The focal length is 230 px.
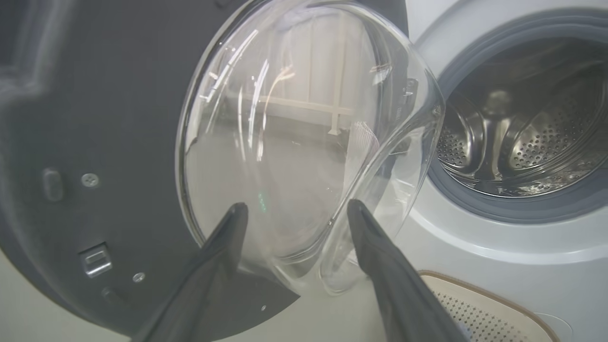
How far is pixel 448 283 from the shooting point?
0.510 metres

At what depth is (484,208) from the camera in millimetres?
440

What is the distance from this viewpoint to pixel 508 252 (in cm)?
44.5

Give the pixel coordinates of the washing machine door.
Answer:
(265, 152)

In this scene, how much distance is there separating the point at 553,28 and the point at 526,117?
1.305 feet

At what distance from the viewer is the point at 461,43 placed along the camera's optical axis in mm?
354

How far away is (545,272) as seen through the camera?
16.20 inches

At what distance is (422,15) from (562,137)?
0.552 m

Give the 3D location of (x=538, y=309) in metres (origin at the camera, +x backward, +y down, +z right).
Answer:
(-0.446, 0.257, 0.473)

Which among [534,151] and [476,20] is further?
[534,151]

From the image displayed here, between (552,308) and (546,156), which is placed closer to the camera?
(552,308)

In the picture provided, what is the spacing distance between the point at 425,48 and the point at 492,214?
33.0 centimetres

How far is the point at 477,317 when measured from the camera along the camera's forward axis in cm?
49.8

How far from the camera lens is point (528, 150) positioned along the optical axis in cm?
62.5

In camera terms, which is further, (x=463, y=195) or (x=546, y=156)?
(x=546, y=156)

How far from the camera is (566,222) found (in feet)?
1.245

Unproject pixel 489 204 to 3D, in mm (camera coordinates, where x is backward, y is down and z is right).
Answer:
(-433, 39, 350)

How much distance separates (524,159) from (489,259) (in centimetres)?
38.1
